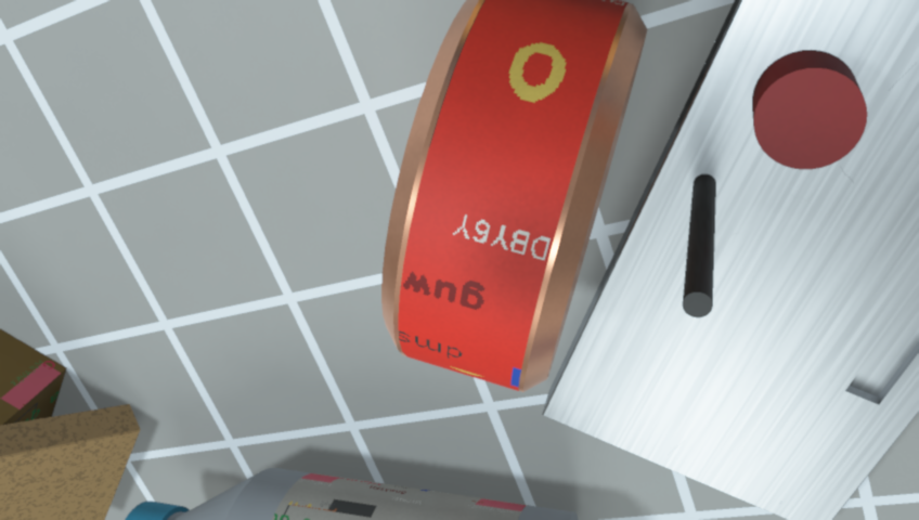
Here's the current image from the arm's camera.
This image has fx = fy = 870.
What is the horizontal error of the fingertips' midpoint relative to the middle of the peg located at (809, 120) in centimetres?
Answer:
4.1 cm
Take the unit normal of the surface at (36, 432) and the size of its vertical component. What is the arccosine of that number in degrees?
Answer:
90°
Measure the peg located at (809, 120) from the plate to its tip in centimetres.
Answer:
1.5 cm
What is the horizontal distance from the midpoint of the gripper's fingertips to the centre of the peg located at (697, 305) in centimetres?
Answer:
3.0 cm
